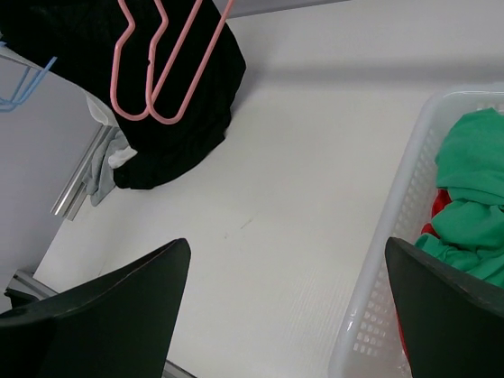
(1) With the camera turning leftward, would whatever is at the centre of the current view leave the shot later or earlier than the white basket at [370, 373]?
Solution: later
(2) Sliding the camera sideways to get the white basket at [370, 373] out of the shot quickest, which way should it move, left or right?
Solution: left
